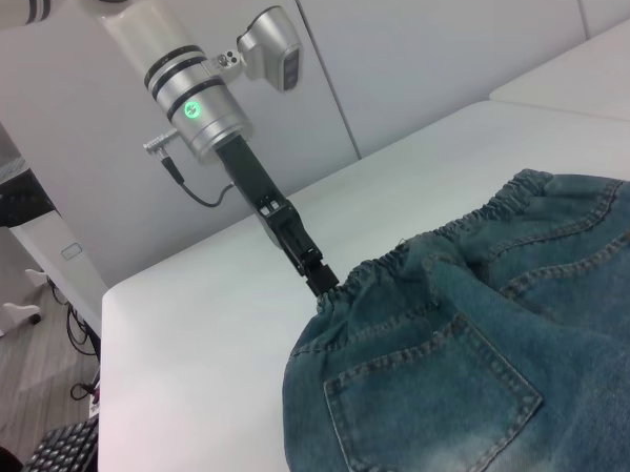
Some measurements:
- straight-line distance the keyboard at [46, 458] to the waistband at [478, 217] (millimetres): 439
- straight-line distance the surface at [573, 288] to the surface at [447, 229] (millimetres): 155
- straight-line distance the surface at [246, 380] to the surface at [142, 453] (millimetres): 95
- straight-line distance the surface at [284, 264] to the surface at [352, 314] (millimetres): 194
- the keyboard at [46, 458] observed depth (millimetres): 560
- measured depth of the waistband at [478, 217] (millimetres): 593
